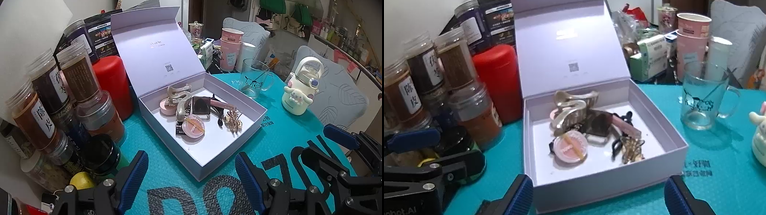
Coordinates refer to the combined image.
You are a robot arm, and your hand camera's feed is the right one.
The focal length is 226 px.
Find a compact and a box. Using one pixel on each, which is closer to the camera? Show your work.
Compact: at (571, 147), depth ≈ 35.2 cm
Box: at (604, 189), depth ≈ 28.4 cm
Compare the depths: 28.4 < 35.2
Closer: box
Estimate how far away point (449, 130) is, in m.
0.329
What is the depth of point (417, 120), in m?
0.299
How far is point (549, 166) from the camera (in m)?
0.351
